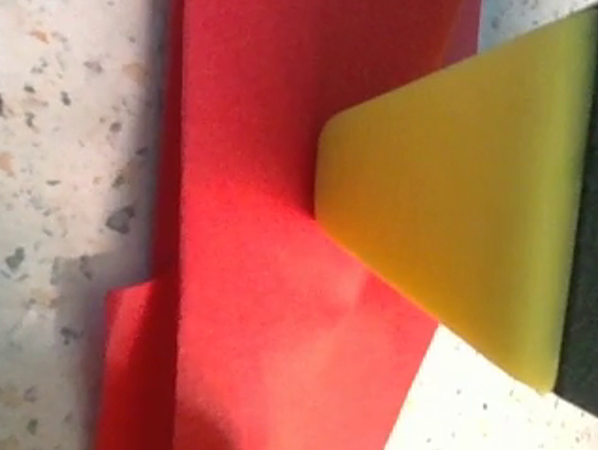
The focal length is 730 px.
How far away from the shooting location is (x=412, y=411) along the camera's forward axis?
15.4cm

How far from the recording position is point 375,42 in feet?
0.377

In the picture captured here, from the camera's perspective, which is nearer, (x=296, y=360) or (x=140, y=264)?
(x=140, y=264)

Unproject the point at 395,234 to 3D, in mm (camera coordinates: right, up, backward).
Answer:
(11, -1, -86)

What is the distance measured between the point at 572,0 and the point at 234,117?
151 mm

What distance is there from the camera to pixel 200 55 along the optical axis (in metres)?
0.090

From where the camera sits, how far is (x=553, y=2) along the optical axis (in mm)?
198

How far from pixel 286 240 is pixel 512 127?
0.139 ft

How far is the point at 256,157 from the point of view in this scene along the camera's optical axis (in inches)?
3.88

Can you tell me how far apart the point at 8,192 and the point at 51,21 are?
0.063 ft

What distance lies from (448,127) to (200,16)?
3.4cm

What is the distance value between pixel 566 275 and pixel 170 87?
52 millimetres

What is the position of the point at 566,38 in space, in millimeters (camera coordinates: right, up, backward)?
(24, 17, -66)

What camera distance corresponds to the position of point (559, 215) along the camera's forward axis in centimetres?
6.8

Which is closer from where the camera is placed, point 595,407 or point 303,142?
point 595,407

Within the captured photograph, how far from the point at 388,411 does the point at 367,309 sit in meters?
0.024

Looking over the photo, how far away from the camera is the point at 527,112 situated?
0.069 meters

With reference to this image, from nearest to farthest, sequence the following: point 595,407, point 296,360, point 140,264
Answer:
point 595,407
point 140,264
point 296,360

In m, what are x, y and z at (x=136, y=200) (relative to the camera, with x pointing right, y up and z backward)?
(-0.020, 0.003, -0.090)

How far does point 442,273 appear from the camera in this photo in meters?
0.079

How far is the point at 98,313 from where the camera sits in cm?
8.6

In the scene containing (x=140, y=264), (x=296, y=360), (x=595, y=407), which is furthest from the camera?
(x=296, y=360)

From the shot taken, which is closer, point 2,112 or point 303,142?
point 2,112
